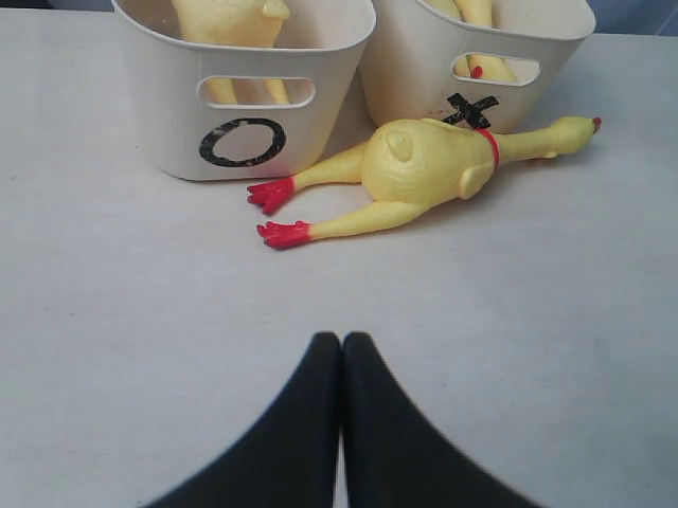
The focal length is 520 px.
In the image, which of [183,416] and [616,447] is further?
[616,447]

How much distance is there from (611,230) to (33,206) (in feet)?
1.672

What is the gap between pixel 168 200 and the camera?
42.1 centimetres

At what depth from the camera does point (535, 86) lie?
1.494ft

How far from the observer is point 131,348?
1.138ft

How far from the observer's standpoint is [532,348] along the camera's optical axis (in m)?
0.415

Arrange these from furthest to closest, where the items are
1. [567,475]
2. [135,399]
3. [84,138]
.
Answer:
[84,138] > [567,475] > [135,399]

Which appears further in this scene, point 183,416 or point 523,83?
point 523,83

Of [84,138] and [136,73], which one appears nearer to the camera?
[136,73]

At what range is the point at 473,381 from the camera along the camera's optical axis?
1.272 feet

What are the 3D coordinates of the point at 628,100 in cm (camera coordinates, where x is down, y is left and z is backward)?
(-16.3, -36.4, -65.7)

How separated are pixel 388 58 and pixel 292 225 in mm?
170

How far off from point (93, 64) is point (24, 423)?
0.327 m

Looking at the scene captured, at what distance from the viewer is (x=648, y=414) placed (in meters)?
0.404

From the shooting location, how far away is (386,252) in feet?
1.441

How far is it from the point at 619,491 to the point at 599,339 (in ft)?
0.386

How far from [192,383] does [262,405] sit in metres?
0.048

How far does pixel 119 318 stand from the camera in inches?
14.04

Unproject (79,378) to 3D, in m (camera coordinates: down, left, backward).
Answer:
(0.092, 0.161, -0.329)

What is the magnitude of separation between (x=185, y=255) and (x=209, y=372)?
93mm

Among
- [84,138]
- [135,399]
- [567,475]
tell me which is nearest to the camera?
[135,399]

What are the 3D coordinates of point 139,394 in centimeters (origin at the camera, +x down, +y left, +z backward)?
(10.3, 12.5, -33.2)

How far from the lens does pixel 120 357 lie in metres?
0.342
